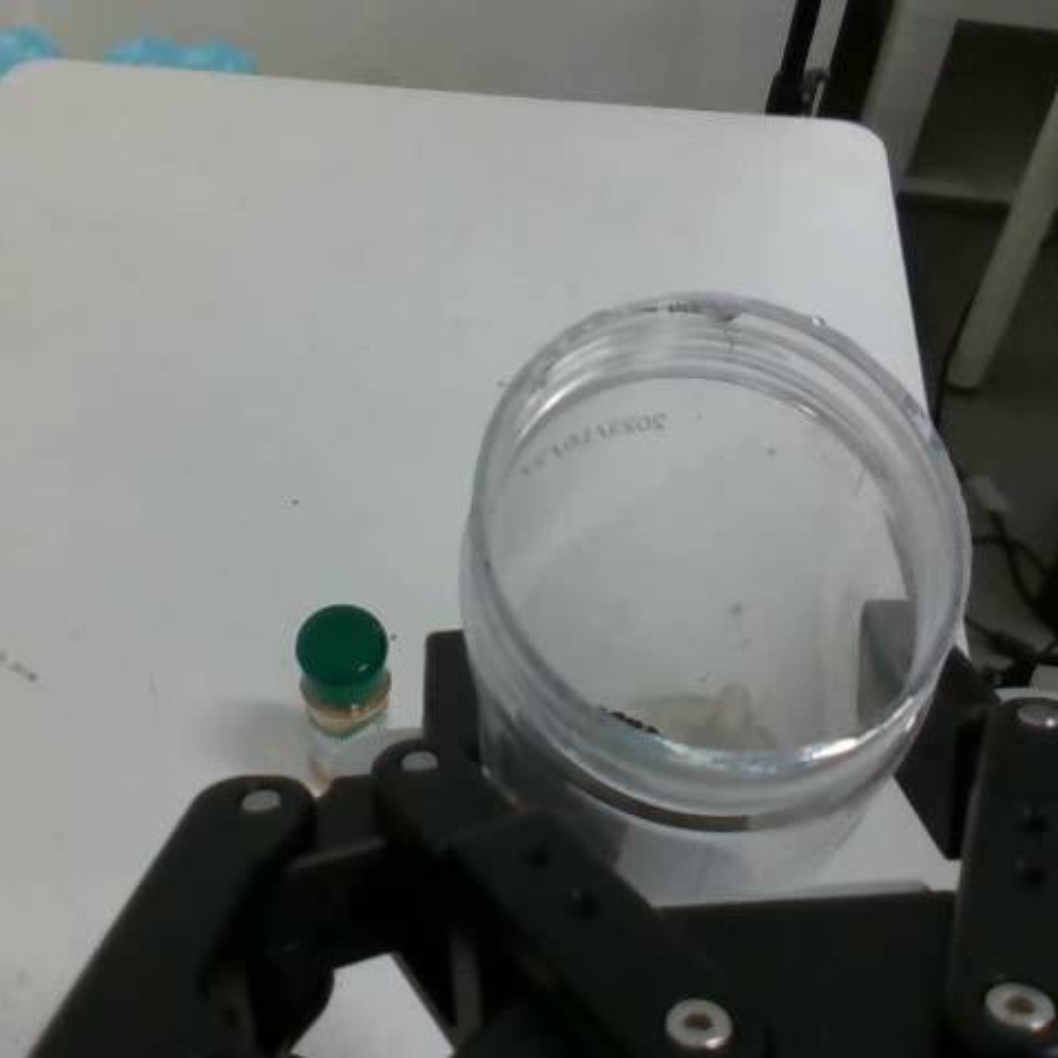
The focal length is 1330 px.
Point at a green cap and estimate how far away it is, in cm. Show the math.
Pixel: (341, 642)
Endpoints: (341, 605), (341, 704)
Size in the image = 704 − 605 = 99 px
Actual size ≈ 4.0 cm
Depth = focal length × actual size / size in the image = 1330 × 4.0 / 99 = 53.7 cm
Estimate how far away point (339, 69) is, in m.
1.135
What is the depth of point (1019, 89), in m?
1.475
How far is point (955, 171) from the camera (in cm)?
141.5
